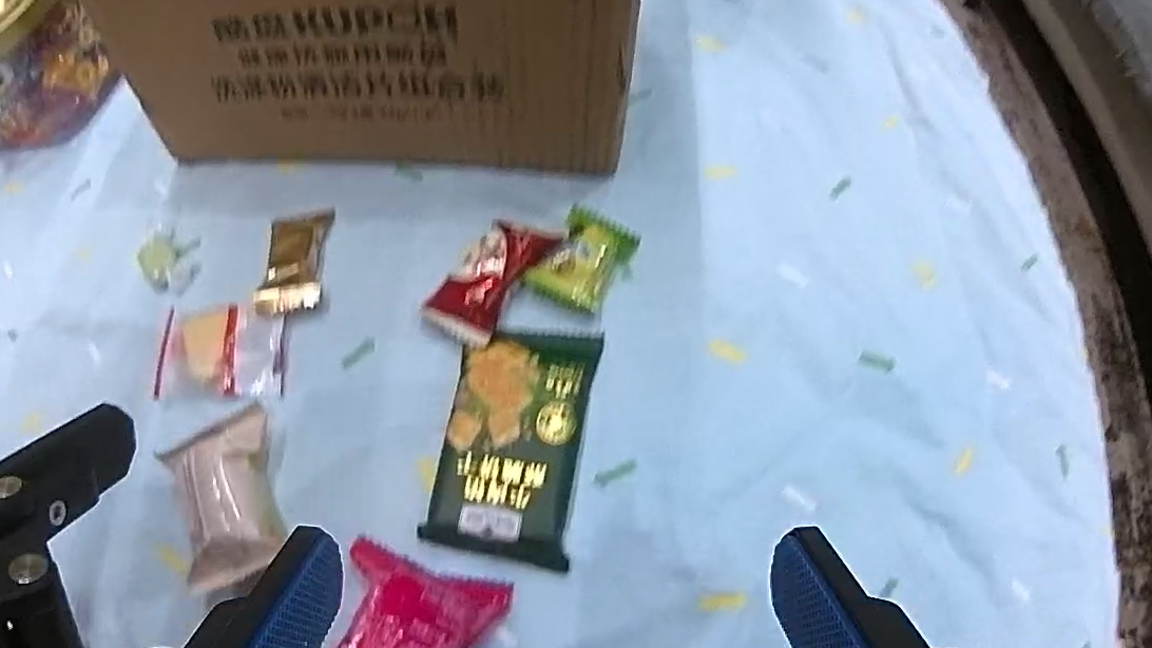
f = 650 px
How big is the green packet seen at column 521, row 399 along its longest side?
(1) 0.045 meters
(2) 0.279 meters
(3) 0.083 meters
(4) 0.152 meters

(3) 0.083 meters

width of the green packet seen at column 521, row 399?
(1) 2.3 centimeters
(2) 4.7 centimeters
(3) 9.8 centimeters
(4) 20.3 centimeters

(2) 4.7 centimeters

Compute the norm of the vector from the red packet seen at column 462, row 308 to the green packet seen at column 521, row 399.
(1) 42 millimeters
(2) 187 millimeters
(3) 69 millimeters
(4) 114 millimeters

(1) 42 millimeters

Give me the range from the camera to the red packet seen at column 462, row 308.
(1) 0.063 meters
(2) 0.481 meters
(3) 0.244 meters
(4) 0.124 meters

(3) 0.244 meters

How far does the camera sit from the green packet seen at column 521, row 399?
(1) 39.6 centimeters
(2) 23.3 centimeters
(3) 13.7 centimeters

(2) 23.3 centimeters

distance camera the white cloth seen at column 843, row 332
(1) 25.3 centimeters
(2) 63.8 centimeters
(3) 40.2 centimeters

(1) 25.3 centimeters

